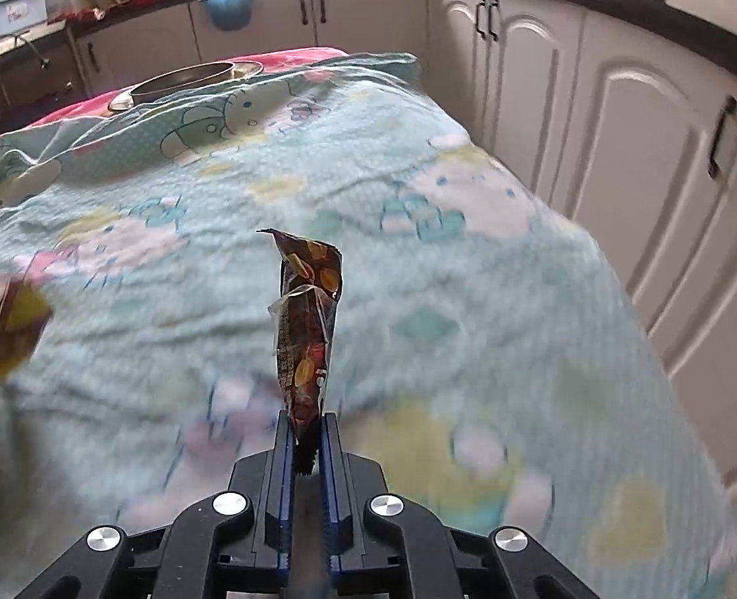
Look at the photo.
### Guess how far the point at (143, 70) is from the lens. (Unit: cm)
The estimated depth of the point at (143, 70) from the camera is 111.3 cm.

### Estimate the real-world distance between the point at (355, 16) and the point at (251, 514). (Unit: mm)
A straight line from the point at (355, 16) to the point at (251, 514) would be 1519 mm long.

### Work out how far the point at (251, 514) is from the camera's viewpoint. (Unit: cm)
The camera sees the point at (251, 514) at a depth of 7.1 cm.

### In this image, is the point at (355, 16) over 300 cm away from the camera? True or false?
False.

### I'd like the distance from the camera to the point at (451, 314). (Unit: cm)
The distance between the lens and the point at (451, 314) is 16.2 cm.

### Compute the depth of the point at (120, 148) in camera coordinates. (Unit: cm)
Looking through the camera, the point at (120, 148) is about 26.0 cm away.

